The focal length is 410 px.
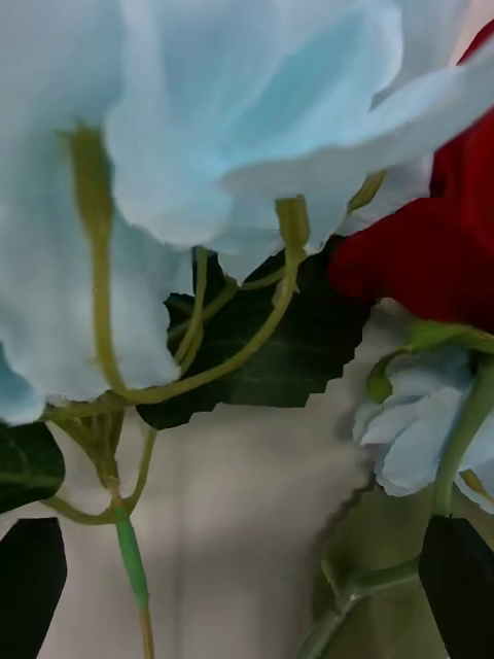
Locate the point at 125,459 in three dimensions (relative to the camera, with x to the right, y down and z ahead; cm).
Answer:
(-3.6, 3.9, 12.1)

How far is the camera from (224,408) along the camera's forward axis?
0.405 feet

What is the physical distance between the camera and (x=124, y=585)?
12.8cm

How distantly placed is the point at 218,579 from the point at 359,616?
4.8 centimetres

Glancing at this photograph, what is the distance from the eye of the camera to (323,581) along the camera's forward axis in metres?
0.138

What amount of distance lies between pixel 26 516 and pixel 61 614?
37mm

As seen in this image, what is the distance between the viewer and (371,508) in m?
0.130

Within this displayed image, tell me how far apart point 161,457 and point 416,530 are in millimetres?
85

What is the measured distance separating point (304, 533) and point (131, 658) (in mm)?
71

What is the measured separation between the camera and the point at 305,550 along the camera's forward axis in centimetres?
13.6

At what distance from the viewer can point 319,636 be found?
0.436 feet

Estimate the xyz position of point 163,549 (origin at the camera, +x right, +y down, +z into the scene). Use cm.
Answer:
(-2.6, 7.0, 12.8)

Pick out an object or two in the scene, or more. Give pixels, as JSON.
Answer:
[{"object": "blue flowers", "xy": [154, 134]}]

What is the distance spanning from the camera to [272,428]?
12.7 centimetres

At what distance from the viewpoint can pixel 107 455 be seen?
119mm
